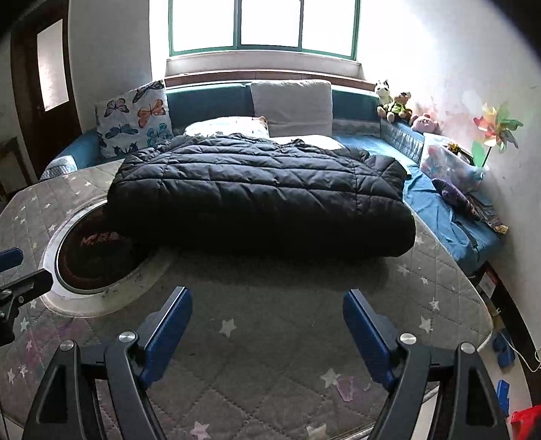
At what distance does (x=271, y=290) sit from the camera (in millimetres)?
200

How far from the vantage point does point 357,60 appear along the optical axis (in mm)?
2163

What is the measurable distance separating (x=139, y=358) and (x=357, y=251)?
0.20 metres

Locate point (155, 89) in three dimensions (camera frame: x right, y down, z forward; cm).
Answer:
(-73.5, -84.5, 117.1)

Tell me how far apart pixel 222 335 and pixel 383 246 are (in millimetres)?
170

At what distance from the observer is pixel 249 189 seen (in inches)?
7.91

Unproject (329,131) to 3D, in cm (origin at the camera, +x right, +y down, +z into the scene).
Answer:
(46.6, -70.0, 168.6)

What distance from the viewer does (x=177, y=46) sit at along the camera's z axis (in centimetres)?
181.0

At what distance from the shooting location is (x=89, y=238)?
232 millimetres

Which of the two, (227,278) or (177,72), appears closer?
(227,278)

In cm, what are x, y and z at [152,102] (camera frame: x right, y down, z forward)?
(-74.9, -75.4, 119.5)

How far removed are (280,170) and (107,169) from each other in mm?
393

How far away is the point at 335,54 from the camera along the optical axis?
214.8 centimetres

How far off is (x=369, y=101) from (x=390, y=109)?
8.08 inches

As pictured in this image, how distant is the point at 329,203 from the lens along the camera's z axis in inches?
7.94

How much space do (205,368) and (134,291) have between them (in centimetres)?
10.2

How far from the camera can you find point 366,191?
0.696 feet

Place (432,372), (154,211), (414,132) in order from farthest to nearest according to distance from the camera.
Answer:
(414,132), (154,211), (432,372)

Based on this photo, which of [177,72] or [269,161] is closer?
[269,161]

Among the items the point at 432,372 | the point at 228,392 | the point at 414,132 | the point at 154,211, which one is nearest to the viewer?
the point at 432,372

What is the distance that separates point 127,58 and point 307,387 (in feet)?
6.54

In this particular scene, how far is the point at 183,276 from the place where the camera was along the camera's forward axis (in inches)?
8.00
